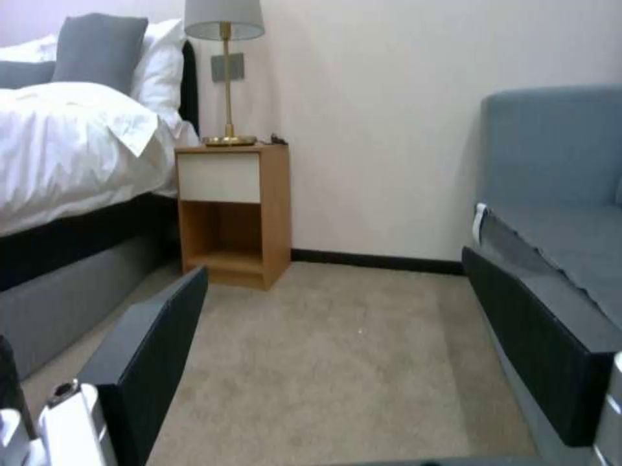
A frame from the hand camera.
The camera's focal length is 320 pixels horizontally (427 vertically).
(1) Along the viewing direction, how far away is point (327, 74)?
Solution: approx. 1.396 m
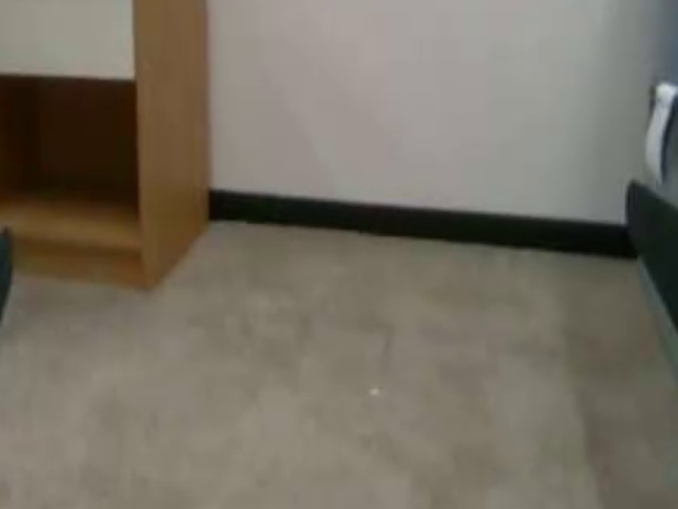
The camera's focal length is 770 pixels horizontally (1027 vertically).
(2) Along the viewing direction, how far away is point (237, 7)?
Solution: approx. 1.450 m
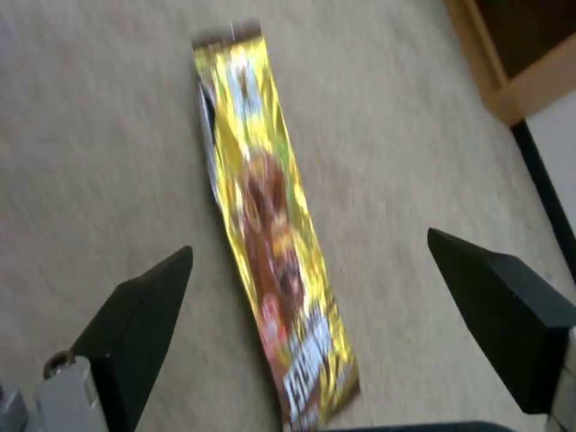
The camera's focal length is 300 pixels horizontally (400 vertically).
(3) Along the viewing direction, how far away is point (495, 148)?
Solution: approx. 0.788 m
